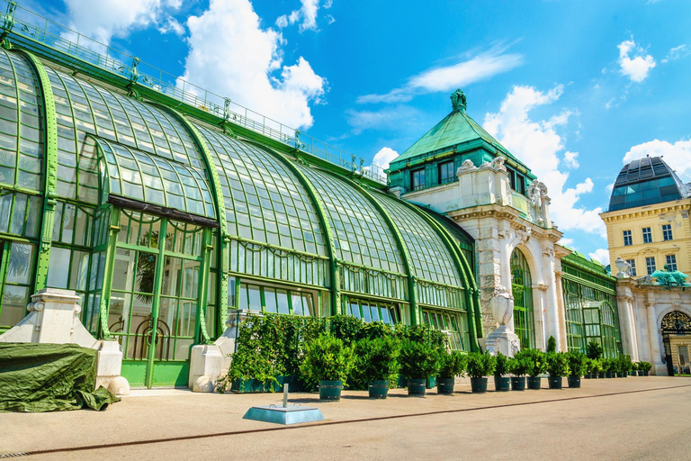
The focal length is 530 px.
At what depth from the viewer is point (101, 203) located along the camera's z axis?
60.8 ft

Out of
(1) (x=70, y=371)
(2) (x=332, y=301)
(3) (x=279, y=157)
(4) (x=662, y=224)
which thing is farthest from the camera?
(4) (x=662, y=224)

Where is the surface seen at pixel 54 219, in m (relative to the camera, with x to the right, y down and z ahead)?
(-9.75, -0.38, 17.81)

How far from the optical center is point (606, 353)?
5544 centimetres

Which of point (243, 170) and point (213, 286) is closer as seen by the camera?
point (213, 286)

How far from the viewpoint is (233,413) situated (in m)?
13.0

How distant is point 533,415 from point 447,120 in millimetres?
40560

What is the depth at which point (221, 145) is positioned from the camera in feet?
88.3

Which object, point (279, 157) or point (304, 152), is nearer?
point (279, 157)

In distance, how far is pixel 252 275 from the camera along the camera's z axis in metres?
22.5

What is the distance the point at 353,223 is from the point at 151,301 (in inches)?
536

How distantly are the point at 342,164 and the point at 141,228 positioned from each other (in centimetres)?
2364

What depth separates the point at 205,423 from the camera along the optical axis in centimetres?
1120

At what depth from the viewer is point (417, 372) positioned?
2108 cm

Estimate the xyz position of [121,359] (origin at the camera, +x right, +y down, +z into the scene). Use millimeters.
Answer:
(-6971, 4026, 16578)

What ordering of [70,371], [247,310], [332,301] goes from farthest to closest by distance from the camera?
[332,301] > [247,310] > [70,371]

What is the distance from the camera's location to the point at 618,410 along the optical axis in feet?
57.5

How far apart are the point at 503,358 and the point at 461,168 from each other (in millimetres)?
20737

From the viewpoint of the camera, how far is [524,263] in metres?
45.7

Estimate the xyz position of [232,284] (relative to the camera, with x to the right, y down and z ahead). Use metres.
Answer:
(-4.64, 2.20, 21.83)

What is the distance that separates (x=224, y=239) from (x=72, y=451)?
1392cm

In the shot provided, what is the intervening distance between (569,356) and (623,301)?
39.6 metres
